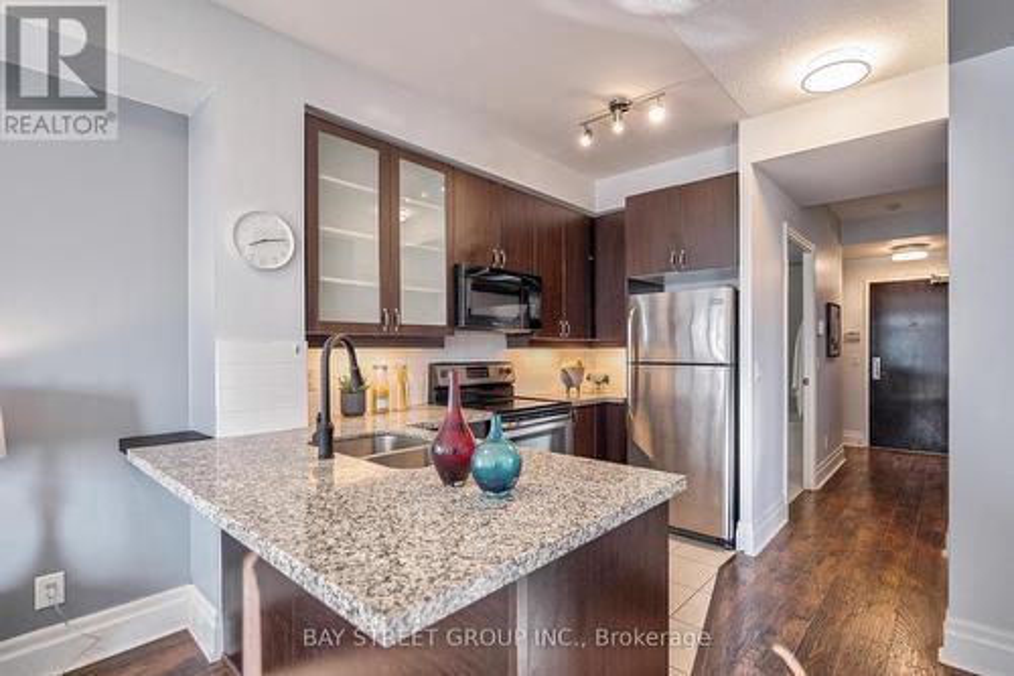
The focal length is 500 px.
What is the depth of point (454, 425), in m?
1.246
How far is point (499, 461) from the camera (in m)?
1.153
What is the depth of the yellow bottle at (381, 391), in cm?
294.4
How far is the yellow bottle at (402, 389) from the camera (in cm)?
307.4
